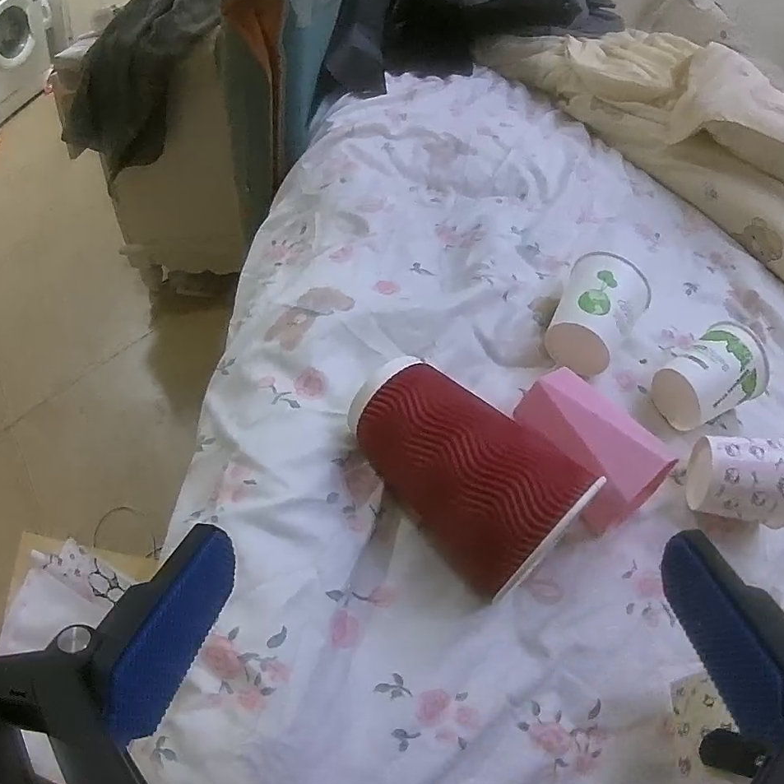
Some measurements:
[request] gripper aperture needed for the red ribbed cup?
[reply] The breadth of the red ribbed cup is about 2.8 inches.
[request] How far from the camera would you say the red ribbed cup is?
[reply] The distance between the lens and the red ribbed cup is 9.0 inches.
